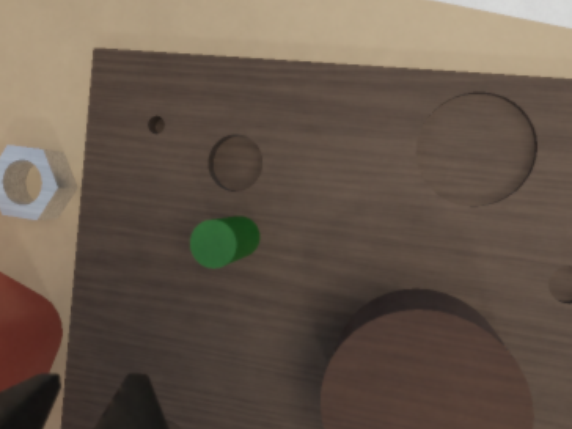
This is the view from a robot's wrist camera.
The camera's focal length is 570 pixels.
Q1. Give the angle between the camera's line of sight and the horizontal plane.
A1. 79 deg

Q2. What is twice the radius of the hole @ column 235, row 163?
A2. 2 centimeters

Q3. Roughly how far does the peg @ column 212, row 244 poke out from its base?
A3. 3 centimeters

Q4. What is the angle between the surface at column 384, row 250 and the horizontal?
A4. 0 deg

